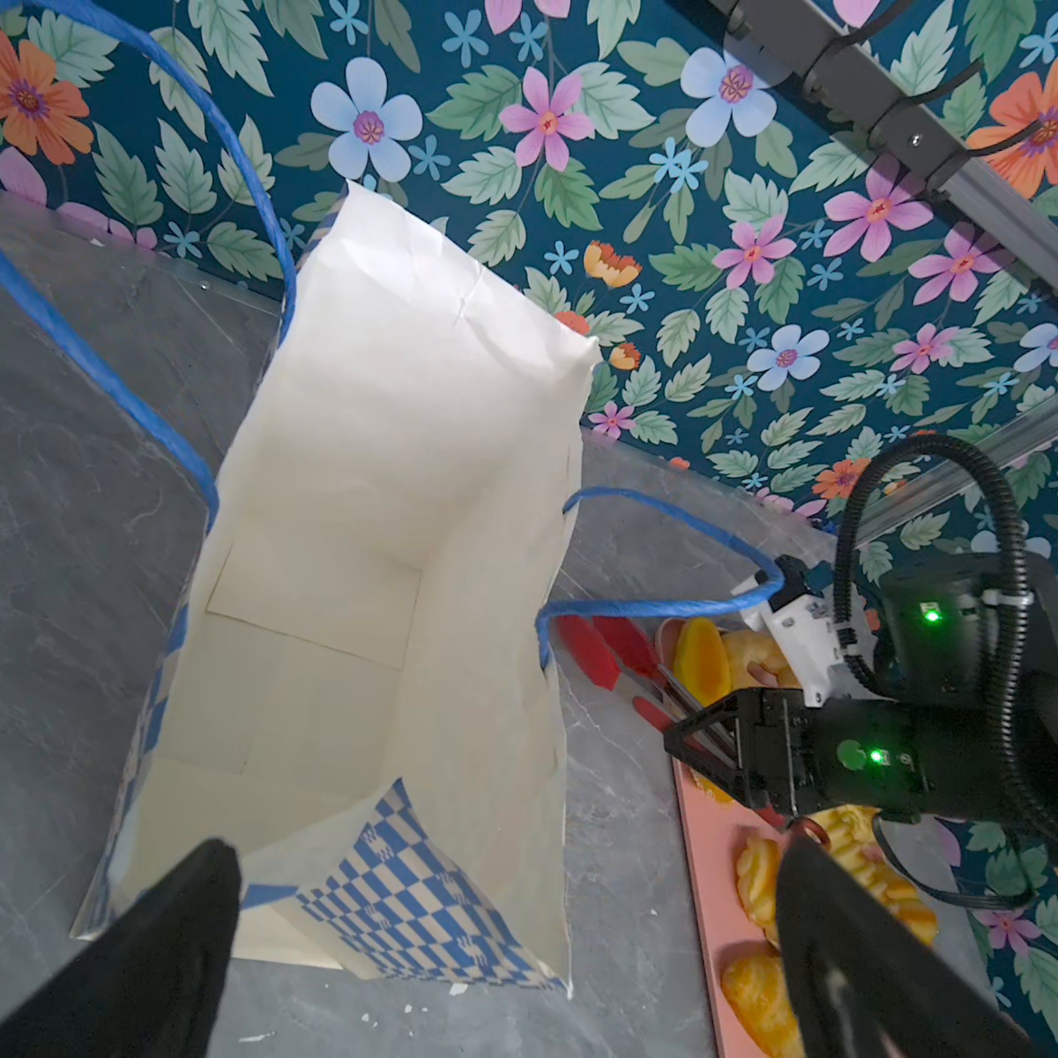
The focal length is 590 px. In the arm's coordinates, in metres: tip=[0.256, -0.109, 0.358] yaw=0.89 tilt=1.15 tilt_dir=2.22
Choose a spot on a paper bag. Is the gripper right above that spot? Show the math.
Paper bag: at (349, 736)
Where the gripper would land: (223, 963)
Offset right in the image ≈ 0.052 m
Offset up in the image ≈ 0.130 m
Image right, in the arm's axes = (cos(yaw), sin(yaw)) = (cos(0.89), sin(0.89)) = (0.629, 0.777)
Image up, in the arm's axes = (-sin(yaw), cos(yaw)) = (-0.777, 0.629)
Move = offset right × image right + offset up × image up = 0.052 × (0.629, 0.777) + 0.130 × (-0.777, 0.629) = (-0.068, 0.122) m
Goal = tip + move = (0.256, -0.109) + (-0.068, 0.122) = (0.188, 0.013) m
Distance to move = √((-0.068)² + 0.122²) = 0.140 m
Lined up (within 0.02 m)? 0.140 ≥ 0.02, so no
